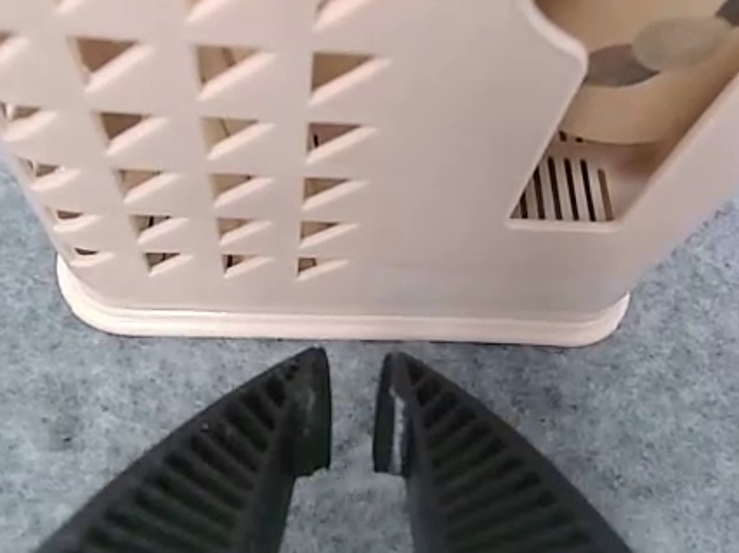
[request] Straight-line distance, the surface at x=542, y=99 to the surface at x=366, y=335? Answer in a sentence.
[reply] I'd say 9.2 centimetres.
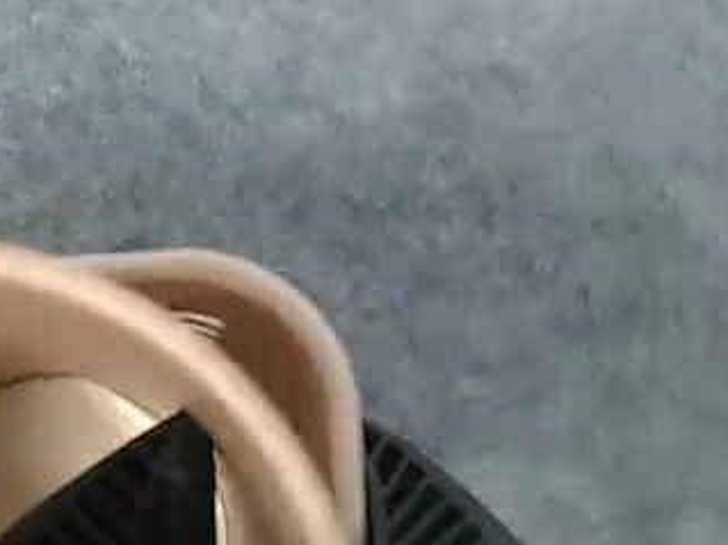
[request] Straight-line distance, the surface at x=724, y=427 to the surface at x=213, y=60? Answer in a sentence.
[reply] I'd say 15.5 centimetres.
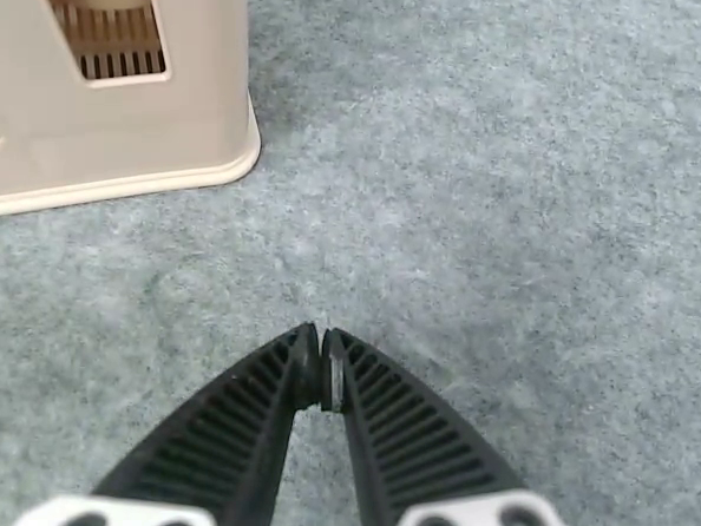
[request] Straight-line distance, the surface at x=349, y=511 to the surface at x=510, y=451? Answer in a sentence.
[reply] I'd say 5.5 centimetres.
